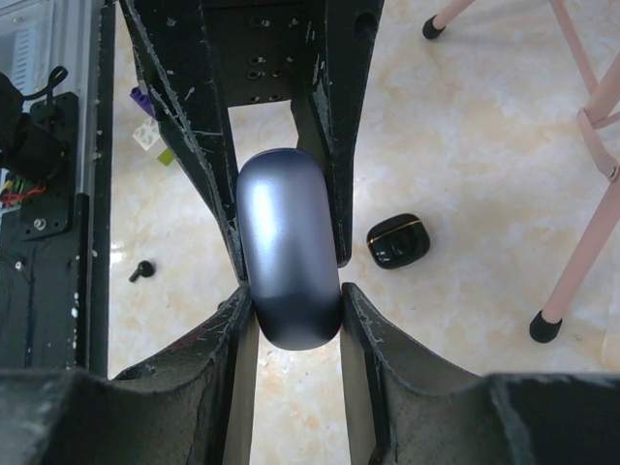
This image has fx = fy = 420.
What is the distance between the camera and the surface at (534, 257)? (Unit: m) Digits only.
0.358

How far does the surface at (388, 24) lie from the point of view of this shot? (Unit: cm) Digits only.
46.8

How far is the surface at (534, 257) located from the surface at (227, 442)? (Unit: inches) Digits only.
14.0

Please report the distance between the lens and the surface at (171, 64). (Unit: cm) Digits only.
11.5

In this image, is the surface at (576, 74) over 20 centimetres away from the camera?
Yes.

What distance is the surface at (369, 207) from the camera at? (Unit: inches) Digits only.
16.1

